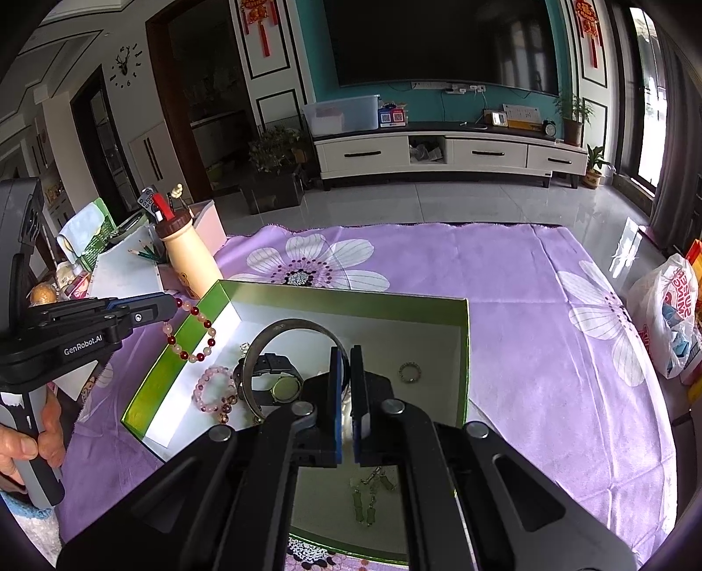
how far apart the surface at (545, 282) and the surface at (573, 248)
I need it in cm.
About 13.7 cm.

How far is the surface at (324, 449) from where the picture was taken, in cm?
The surface at (324, 449) sits about 6.7 cm away.

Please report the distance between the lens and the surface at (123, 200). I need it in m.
2.556 m or so.

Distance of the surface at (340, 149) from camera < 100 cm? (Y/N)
N.

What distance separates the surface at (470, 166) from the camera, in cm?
Estimated at 153.4 cm.

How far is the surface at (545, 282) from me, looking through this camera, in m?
Somewhere near 0.305 m.

